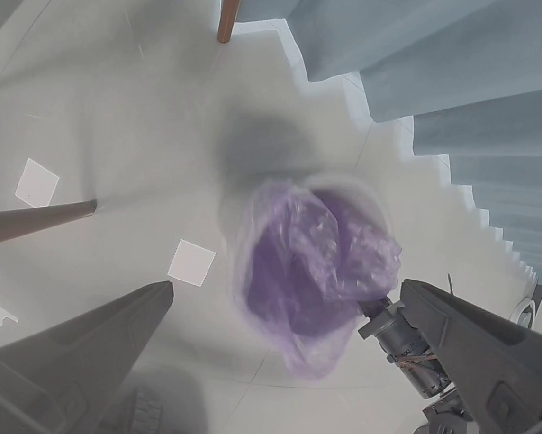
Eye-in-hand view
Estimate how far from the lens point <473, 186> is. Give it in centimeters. Close to 69.0 cm.
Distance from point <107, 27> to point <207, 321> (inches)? Looks like 24.8 in.
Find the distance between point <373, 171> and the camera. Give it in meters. It's 0.573 m away.
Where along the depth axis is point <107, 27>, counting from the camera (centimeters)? It's about 33.1 cm away.
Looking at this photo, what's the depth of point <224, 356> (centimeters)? Point <224, 356> sits about 54.2 cm away.
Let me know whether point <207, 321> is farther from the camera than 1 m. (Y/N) N
